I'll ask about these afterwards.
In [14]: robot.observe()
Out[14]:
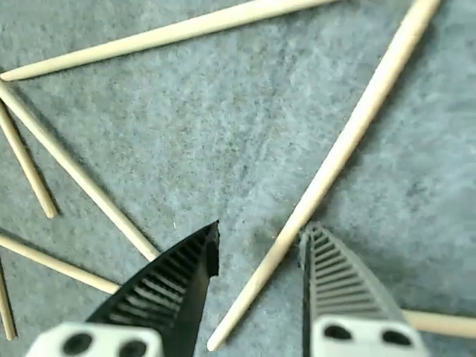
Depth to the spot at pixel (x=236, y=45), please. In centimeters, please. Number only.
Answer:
13.6
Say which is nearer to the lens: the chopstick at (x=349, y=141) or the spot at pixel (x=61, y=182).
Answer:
chopstick at (x=349, y=141)
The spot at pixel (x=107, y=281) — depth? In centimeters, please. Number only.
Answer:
22.7
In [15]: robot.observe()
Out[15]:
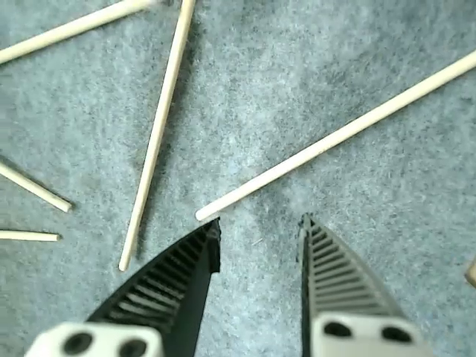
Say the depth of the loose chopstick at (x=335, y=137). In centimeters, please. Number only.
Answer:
16.2
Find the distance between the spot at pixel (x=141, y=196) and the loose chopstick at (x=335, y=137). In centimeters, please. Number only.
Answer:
11.7
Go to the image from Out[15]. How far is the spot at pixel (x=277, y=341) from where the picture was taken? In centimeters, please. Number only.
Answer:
22.4
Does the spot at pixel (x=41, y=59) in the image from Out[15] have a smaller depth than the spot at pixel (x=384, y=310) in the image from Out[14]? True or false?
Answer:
False
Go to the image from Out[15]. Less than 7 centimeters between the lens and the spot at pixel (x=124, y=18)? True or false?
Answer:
False
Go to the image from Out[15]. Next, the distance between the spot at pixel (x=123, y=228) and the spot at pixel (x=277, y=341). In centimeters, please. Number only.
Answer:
12.6
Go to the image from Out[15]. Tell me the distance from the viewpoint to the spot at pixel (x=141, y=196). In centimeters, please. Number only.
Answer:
20.2
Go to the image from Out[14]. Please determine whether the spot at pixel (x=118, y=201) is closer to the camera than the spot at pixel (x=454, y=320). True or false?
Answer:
False
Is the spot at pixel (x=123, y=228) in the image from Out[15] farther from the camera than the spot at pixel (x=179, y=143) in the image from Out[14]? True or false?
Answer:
True
